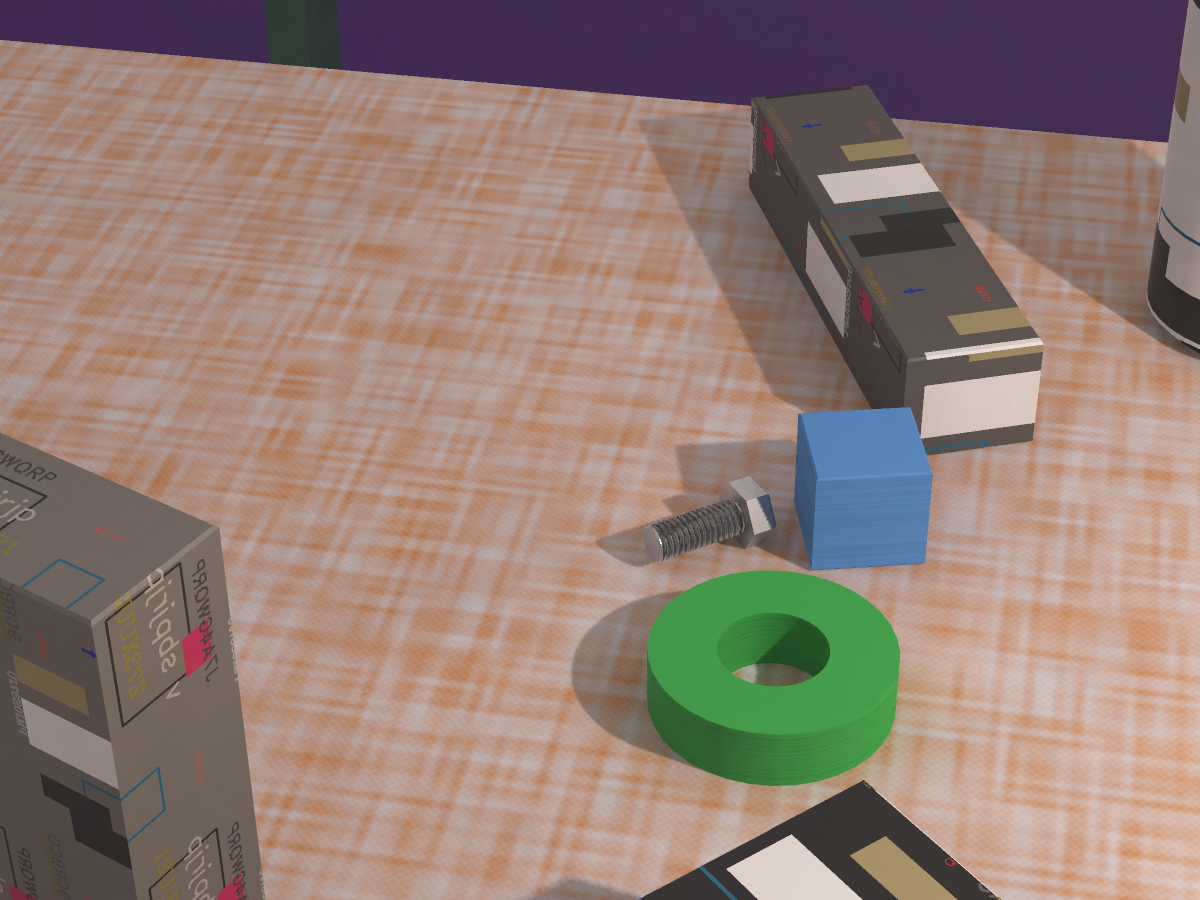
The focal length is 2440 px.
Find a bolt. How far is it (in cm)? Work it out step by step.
Position in the image: (715, 522)
Endpoints: (646, 545), (771, 504)
Size in pixels = √((771 − 646)² + (545 − 504)²) = 132 px
Real size ≈ 4.1 cm
Depth = focal length × real size ÷ size in pixels = 2440 × 4.1 ÷ 132 = 75.8 cm
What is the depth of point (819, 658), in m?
0.701
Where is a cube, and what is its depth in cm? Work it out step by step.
Position in the image: (862, 488)
Endpoints: (859, 410), (867, 566)
Size in pixels = √((867 − 859)² + (566 − 410)²) = 156 px
Real size ≈ 4.8 cm
Depth = focal length × real size ÷ size in pixels = 2440 × 4.8 ÷ 156 = 75.1 cm
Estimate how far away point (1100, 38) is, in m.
2.597
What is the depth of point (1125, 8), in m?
2.656
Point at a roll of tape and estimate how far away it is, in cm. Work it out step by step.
Position in the image: (772, 718)
Endpoints: (647, 678), (897, 678)
Size in pixels = 897 − 647 = 250 px
Real size ≈ 7.0 cm
Depth = focal length × real size ÷ size in pixels = 2440 × 7.0 ÷ 250 = 68.3 cm
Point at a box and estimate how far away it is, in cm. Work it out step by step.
Position in the image: (893, 270)
Endpoints: (821, 317), (960, 223)
Size in pixels = √((960 − 821)² + (317 − 223)²) = 168 px
Real size ≈ 5.8 cm
Depth = focal length × real size ÷ size in pixels = 2440 × 5.8 ÷ 168 = 84.2 cm
